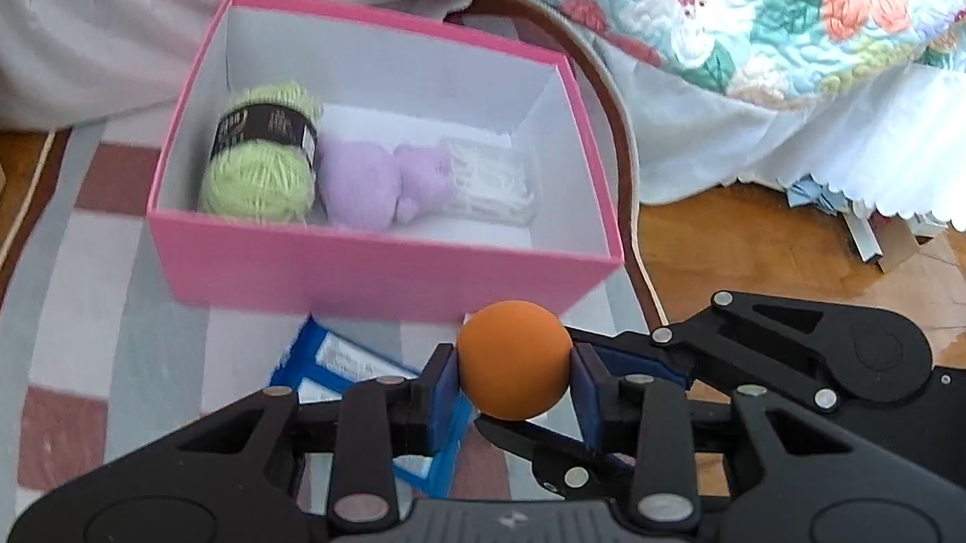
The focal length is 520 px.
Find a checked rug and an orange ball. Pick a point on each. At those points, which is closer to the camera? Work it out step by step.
Checked rug: at (89, 294), depth ≈ 26.2 cm
Orange ball: at (514, 361), depth ≈ 14.6 cm
Depths: 14.6 < 26.2
Closer: orange ball
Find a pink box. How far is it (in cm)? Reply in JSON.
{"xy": [381, 274], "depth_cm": 29.0}
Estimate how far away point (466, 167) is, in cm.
41.8
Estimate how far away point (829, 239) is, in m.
0.735
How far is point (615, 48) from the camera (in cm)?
43.4
